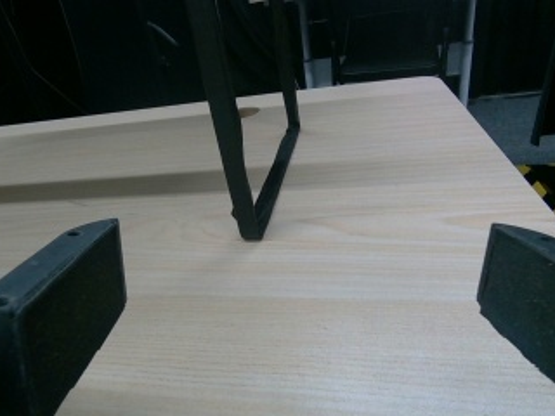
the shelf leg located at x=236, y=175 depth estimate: 0.207m
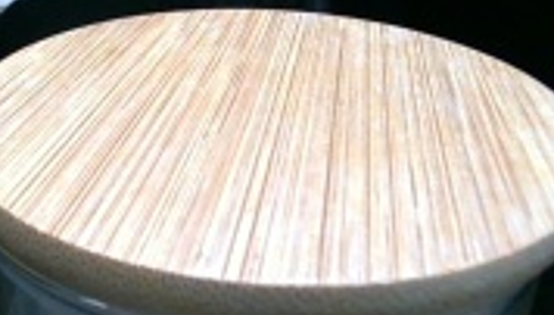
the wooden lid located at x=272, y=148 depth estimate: 0.074m
